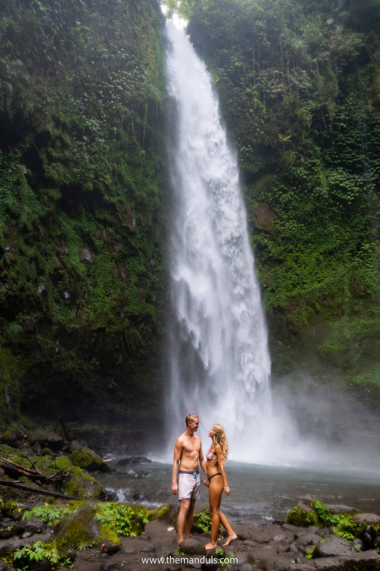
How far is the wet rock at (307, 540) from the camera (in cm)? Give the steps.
Edge pixels: (294, 541), (322, 538)
Real size ~ 29.0 cm
Size in the image = sqrt((322 - 294)**2 + (541 - 538)**2) = 28 px
Focal length ~ 370 px
Distance = focal length * real size / size in the image = 370 * 29.0 / 28 = 383.2 cm
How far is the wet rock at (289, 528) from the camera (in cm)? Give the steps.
Edge pixels: (281, 525), (299, 530)
Real size ~ 22.6 cm
Size in the image = sqrt((299 - 281)**2 + (530 - 525)**2) = 19 px
Distance = focal length * real size / size in the image = 370 * 22.6 / 19 = 440.1 cm
